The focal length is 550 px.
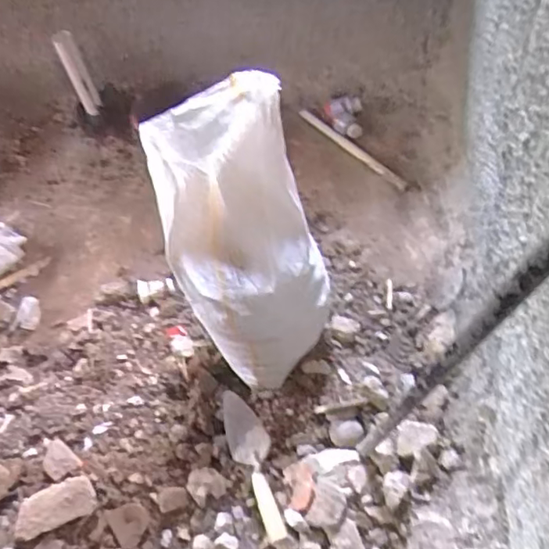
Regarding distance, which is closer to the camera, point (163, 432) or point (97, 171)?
point (163, 432)

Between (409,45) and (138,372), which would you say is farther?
(409,45)

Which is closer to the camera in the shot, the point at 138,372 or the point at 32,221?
the point at 138,372

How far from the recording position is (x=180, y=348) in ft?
4.05

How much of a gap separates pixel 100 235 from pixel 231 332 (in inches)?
26.40

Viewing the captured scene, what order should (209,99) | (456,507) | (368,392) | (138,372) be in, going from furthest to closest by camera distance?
(138,372) > (368,392) > (456,507) > (209,99)

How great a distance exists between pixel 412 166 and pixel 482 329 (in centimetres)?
92.9

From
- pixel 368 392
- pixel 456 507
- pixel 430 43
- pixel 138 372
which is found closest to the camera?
pixel 456 507

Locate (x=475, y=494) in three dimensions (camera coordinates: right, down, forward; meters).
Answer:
(0.362, 0.397, 0.996)

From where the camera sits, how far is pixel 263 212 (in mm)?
997

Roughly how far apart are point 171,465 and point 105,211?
779 mm

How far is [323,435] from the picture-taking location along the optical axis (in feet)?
3.60

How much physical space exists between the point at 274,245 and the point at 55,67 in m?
0.99

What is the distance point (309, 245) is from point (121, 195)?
772 mm

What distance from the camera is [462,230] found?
1224 mm

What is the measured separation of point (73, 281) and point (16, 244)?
20.5 centimetres

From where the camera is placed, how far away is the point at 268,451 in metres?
1.08

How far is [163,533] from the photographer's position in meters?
1.07

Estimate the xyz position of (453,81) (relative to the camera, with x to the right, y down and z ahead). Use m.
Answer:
(0.455, -0.488, 1.399)

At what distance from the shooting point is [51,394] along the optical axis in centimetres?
120.3

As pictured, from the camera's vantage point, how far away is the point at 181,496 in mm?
1076

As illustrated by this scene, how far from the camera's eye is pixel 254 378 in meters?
1.16

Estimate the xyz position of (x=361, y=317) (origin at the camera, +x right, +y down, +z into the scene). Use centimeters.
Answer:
(19.3, 9.6, 122.1)
